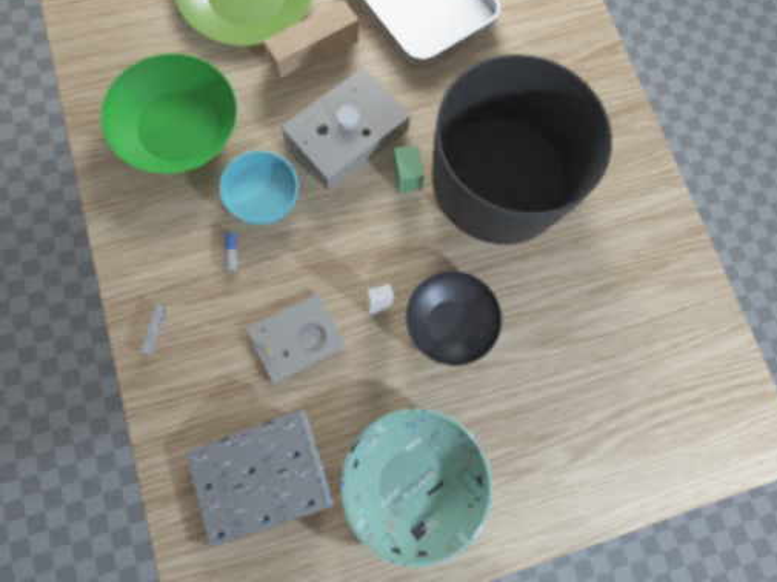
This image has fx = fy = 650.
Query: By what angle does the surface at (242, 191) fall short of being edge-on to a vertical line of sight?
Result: 90 degrees.
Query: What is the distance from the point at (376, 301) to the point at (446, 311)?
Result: 115 millimetres.
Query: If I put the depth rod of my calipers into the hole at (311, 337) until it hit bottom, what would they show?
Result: 6 millimetres.
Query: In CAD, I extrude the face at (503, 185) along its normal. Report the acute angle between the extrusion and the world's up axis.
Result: 0 degrees.
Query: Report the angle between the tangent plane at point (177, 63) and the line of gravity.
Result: 35 degrees.
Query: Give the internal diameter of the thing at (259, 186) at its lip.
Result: 96 millimetres.
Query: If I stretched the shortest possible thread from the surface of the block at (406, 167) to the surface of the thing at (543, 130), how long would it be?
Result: 11 millimetres.
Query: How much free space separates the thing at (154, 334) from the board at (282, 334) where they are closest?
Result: 107 millimetres.
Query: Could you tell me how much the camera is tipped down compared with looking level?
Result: 75 degrees.
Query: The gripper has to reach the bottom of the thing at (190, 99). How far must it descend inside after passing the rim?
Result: 39 millimetres.
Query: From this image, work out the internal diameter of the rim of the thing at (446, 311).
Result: 119 millimetres.
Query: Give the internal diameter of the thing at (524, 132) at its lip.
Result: 206 millimetres.
